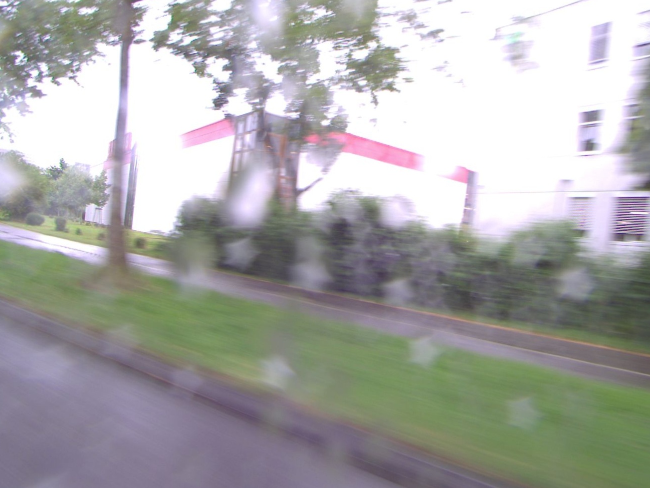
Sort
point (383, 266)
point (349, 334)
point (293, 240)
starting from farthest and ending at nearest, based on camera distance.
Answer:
point (293, 240) → point (383, 266) → point (349, 334)

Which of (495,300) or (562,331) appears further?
(495,300)

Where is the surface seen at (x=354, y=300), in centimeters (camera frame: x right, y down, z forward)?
(82, 146, 1317)

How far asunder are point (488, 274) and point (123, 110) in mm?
8766

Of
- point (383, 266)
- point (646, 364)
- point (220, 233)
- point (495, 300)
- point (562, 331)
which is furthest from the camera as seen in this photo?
point (220, 233)

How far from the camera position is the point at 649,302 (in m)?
9.91

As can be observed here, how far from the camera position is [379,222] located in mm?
13927

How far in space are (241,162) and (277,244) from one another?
19008mm

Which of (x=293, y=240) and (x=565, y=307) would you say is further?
(x=293, y=240)

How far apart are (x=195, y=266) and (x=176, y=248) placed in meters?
2.93

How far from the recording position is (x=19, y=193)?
3602 cm

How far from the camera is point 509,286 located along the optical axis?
12.5 meters

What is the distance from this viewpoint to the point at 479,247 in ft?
41.3

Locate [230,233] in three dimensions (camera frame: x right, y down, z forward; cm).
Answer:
(-331, -37, 1774)

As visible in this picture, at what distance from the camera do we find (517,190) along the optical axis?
25.1m

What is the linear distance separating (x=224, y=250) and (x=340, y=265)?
212 inches

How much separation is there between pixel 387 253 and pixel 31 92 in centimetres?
1364

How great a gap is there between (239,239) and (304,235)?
325 cm

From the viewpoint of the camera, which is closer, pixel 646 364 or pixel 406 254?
pixel 646 364

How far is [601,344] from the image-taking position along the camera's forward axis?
975 cm

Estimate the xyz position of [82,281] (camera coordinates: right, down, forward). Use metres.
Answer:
(-4.44, 0.67, 9.47)

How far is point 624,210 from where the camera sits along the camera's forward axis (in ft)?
67.3

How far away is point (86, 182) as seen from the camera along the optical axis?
176ft
